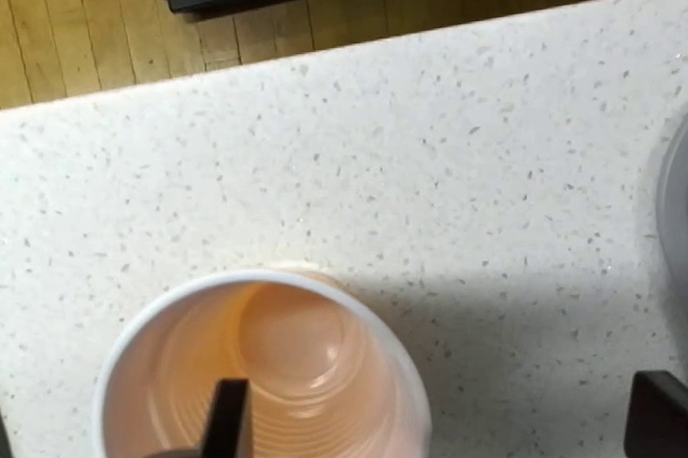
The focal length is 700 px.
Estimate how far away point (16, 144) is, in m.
0.297
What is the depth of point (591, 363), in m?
0.297
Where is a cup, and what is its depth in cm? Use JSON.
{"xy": [265, 325], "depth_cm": 28.5}
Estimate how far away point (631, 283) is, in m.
0.289
